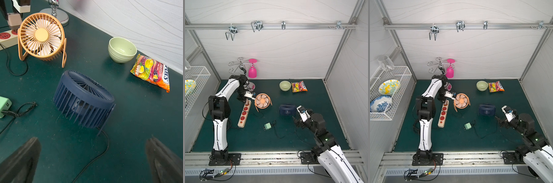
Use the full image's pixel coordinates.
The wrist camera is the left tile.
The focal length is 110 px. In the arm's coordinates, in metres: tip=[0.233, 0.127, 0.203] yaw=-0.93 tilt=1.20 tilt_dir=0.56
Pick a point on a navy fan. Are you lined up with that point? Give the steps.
Navy fan: at (83, 97)
Where the gripper would land if lowered vertically: (73, 171)
Offset right in the picture ~ -0.003 m
Offset up in the picture ~ 0.091 m
Picture right, in the arm's axes = (cos(yaw), sin(yaw)) = (cos(-0.93), sin(-0.93)) = (0.598, -0.802)
Picture up, in the arm's axes = (-sin(yaw), cos(yaw)) = (0.802, 0.598)
Move = offset right * picture right + offset up * picture up = -0.003 * (0.598, -0.802) + 0.091 * (0.802, 0.598) = (0.071, 0.057) m
New position = tip + move = (0.233, 0.127) + (0.071, 0.057) = (0.304, 0.184) m
Length of the move = sqrt(0.071**2 + 0.057**2) = 0.091 m
Lined up (within 0.02 m)? 0.091 >= 0.02, so no
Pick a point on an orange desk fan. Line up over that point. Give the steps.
Orange desk fan: at (41, 35)
Where the gripper would land if lowered vertically: (73, 171)
Offset right in the picture ~ -0.144 m
Offset up in the picture ~ 0.309 m
Picture right, in the arm's axes = (cos(yaw), sin(yaw)) = (cos(-0.93), sin(-0.93)) = (0.598, -0.802)
Picture up, in the arm's axes = (-sin(yaw), cos(yaw)) = (0.802, 0.598)
Move = offset right * picture right + offset up * picture up = -0.144 * (0.598, -0.802) + 0.309 * (0.802, 0.598) = (0.162, 0.300) m
New position = tip + move = (0.233, 0.127) + (0.162, 0.300) = (0.395, 0.427) m
Length of the move = sqrt(0.162**2 + 0.300**2) = 0.341 m
Already lined up (within 0.02 m)? 0.341 >= 0.02, so no
